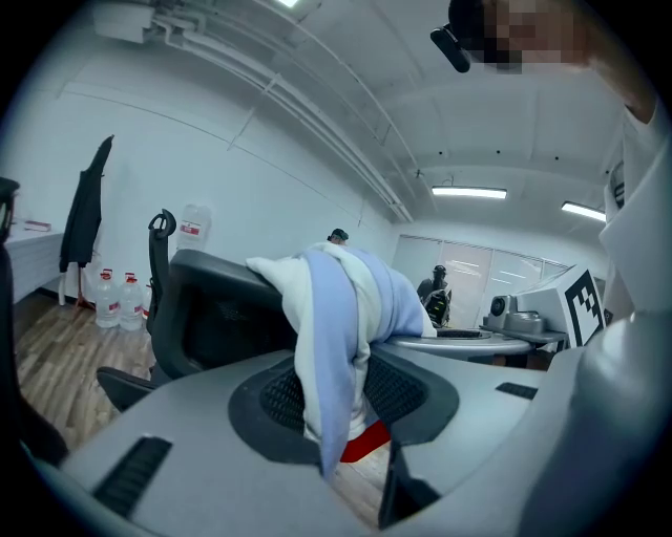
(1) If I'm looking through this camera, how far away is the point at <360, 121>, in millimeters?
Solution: 2018 millimeters from the camera.
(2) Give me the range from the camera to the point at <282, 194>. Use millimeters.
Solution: About 1842 millimeters from the camera.
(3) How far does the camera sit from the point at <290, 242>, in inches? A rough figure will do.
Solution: 82 inches.
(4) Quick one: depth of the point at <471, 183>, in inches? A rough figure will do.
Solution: The point at <471, 183> sits about 93 inches away.
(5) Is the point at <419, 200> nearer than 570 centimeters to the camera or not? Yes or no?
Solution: Yes.
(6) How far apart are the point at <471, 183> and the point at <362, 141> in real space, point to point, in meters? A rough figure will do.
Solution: Just about 2.29 meters.
